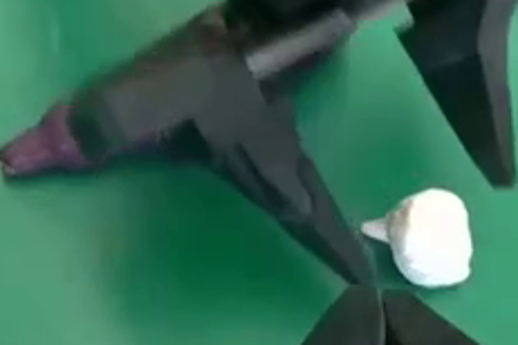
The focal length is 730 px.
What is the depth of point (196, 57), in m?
0.198
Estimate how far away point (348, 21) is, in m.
0.247
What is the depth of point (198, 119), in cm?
20.2
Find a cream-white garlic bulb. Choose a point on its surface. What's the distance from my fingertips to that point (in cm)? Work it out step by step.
Where the fingertips would meet: at (390, 312), depth ≈ 10.9 cm
Cream-white garlic bulb: at (427, 231), depth ≈ 25.5 cm
Ahead = object depth - fingertip depth = 25.5 - 10.9 = 14.6 cm
Right of the fingertips ≈ 2.7 cm
Down from the fingertips ≈ -0.3 cm
Distance = sqrt(ahead^2 + right^2 + down^2) = sqrt(14.6^2 + 2.7^2 + (-0.3)^2) = 14.9 cm
